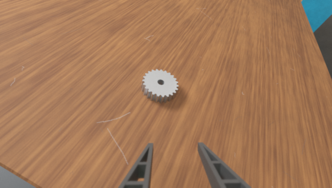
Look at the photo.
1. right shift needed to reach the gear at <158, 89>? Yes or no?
no
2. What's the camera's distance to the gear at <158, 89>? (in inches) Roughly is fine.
8 inches
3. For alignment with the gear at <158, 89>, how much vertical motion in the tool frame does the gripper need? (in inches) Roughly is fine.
up 1 inch
